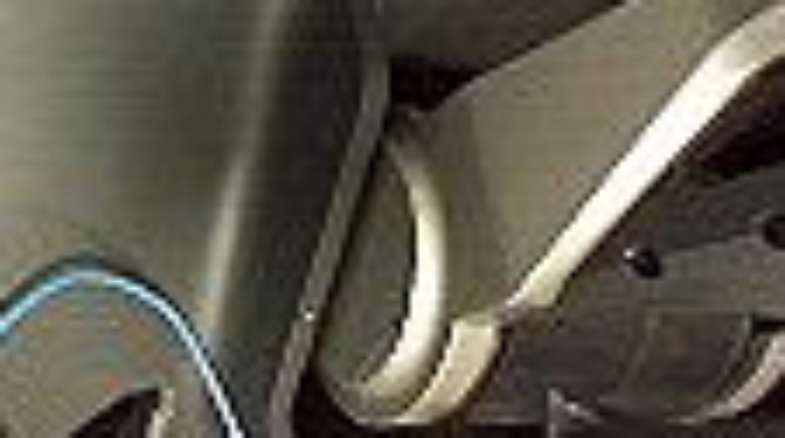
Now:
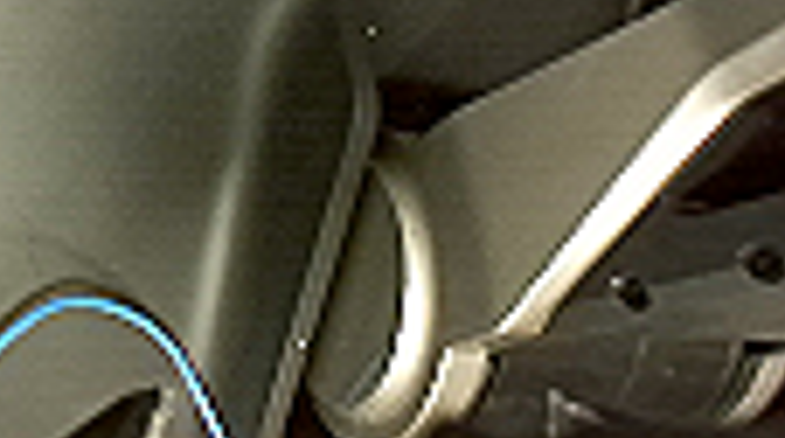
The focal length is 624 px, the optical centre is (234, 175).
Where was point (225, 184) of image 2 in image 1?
[234, 163]
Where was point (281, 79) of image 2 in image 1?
[291, 55]
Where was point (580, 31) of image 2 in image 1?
[589, 3]
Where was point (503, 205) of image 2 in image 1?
[515, 176]
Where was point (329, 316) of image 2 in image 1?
[339, 291]
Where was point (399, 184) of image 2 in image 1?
[409, 158]
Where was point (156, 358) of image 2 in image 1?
[163, 332]
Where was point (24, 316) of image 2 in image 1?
[36, 288]
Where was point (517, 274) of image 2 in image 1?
[530, 246]
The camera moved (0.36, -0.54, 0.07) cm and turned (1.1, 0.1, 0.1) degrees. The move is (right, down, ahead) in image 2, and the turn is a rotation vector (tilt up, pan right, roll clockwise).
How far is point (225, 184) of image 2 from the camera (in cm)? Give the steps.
Same point in image 1: (234, 163)
Lens distortion: small
With the camera's turn undone = (234, 163) rotated by (-1.1, -0.1, -0.1) degrees = (233, 175)
Disparity in y = 175 - 184 = -9 px, too small to triangulate
Depth ≈ 26.8 cm
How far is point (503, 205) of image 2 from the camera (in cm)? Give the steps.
Same point in image 1: (515, 176)
Lens distortion: small
With the camera's turn undone = (515, 176) rotated by (-1.1, -0.1, -0.1) degrees = (514, 187)
Disparity in y = 187 - 205 = -18 px
Pixels from centre = 187 - 175 = 12 px
Depth = (focal length · move down - pixels from centre · move ahead) / disparity = (624 · (-0.54) - 12 · 0.07) / (-18) = (-336.96 - 0.84) / (-18) = -337.8 / (-18) = 18.8 cm
